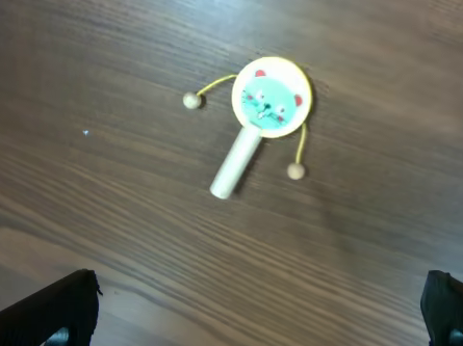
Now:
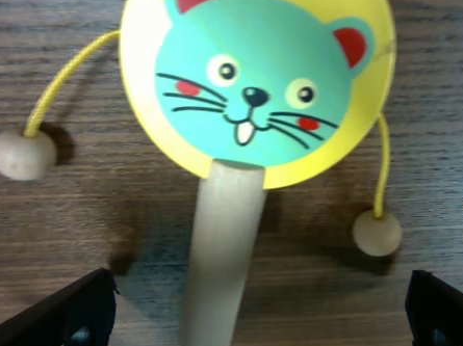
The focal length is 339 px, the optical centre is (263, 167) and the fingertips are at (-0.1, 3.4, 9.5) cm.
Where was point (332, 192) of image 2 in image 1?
[285, 151]
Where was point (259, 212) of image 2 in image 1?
[257, 143]
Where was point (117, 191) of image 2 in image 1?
[211, 124]
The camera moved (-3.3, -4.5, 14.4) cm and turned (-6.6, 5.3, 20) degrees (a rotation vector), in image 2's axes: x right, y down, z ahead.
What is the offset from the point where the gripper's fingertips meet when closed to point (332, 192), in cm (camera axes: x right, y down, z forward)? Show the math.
In image 1: (285, 151)
Lens distortion: small
With the camera's turn undone = (285, 151) rotated by (6.6, -5.3, -20) degrees = (241, 111)
Disparity in x = 241 - 332 = -91 px
Pixels from centre = 241 - 263 = -22 px
Depth = (focal length · move right - pixels from centre · move ahead) / disparity = (339 · (-3.3) - (-22) · 14.4) / (-91) = (-1118.7 - (-316.8)) / (-91) = -801.9 / (-91) = 8.8 cm
Right of the camera = (x - centre x) · depth / focal length = (332 - 263) · 8.8 / 339 = 1.8 cm
Down from the camera = (y - centre y) · depth / focal length = (192 - 167) · 8.8 / 339 = 0.6 cm
Offset = (right, down, depth) - fingertips = (1.8, 0.6, 8.8) - (-0.1, 3.4, 9.5) = (1.9, -2.8, -0.7) cm
Between the fingers? no
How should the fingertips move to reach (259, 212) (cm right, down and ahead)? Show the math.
In image 1: (257, 143)
Lens distortion: small
With the camera's turn undone = (257, 143) rotated by (6.6, -5.3, -20) degrees = (211, 113)
Disparity in y = 113 - 212 = -99 px
Pixels from centre = 113 - 167 = -54 px
Depth = (focal length · move down - pixels from centre · move ahead) / disparity = (339 · (-4.5) - (-54) · 14.4) / (-99) = (-1525.5 - (-777.6)) / (-99) = -747.9 / (-99) = 7.6 cm
Right of the camera = (x - centre x) · depth / focal length = (259 - 263) · 7.6 / 339 = -0.1 cm
Down from the camera = (y - centre y) · depth / focal length = (212 - 167) · 7.6 / 339 = 1.0 cm
Offset = (right, down, depth) - fingertips = (-0.1, 1.0, 7.6) - (-0.1, 3.4, 9.5) = (0.0, -2.4, -1.9) cm
Between the fingers? no
